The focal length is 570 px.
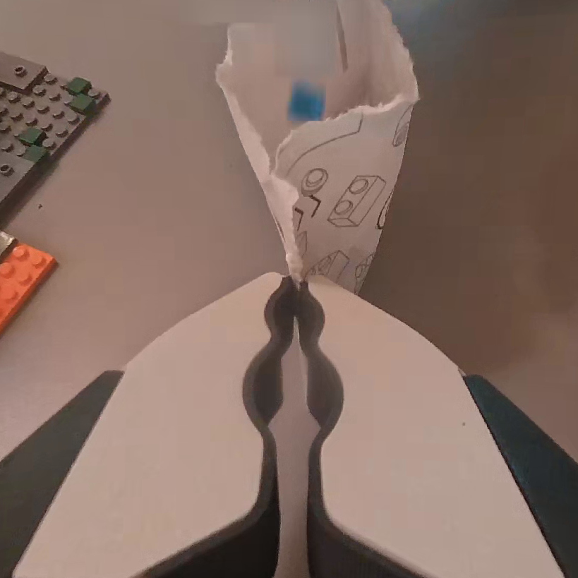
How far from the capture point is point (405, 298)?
19.6 centimetres

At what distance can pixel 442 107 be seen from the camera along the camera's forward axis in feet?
0.79

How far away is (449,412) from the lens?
8.6cm

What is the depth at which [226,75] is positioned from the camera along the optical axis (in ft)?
0.43

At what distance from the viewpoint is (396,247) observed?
0.681 ft

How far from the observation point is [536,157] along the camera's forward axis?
0.22 m

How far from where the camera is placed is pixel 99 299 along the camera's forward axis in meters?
0.20

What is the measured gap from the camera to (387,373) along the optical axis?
94 mm

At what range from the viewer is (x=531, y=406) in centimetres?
17.3

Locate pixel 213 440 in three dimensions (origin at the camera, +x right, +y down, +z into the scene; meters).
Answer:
(-0.011, 0.022, 0.081)
